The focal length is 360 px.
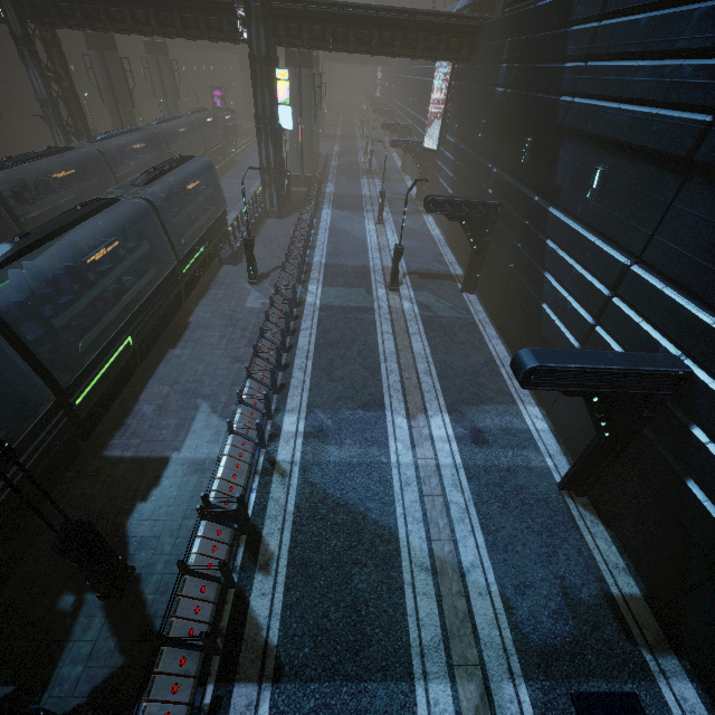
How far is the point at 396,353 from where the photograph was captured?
606 inches

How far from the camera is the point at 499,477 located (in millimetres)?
10891

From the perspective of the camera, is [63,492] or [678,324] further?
[63,492]

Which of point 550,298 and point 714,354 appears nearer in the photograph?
point 714,354

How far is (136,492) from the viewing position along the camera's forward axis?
977cm

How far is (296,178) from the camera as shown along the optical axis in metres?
34.2

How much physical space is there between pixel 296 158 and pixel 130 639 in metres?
35.5

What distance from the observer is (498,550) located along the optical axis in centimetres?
920

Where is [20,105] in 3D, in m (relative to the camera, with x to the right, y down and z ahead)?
(-32.77, -24.51, 34.78)

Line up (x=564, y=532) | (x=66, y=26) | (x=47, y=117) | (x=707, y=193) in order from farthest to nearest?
(x=47, y=117) > (x=66, y=26) > (x=564, y=532) > (x=707, y=193)

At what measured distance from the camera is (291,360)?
14.5m

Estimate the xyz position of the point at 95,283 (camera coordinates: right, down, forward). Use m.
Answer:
(-8.62, -2.45, 11.77)

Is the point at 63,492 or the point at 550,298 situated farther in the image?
the point at 550,298

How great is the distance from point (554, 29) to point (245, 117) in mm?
71140

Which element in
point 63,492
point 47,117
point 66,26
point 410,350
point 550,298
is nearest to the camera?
point 63,492

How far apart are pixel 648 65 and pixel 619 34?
1.98m

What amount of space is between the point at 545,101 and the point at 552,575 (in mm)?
16003

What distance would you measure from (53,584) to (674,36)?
18878 mm

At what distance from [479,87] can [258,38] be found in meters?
14.4

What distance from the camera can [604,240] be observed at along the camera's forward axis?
1053 cm

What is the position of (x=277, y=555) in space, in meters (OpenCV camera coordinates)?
(-1.96, 4.85, 8.75)

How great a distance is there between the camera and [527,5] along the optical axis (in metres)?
16.5

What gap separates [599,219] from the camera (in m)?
10.8
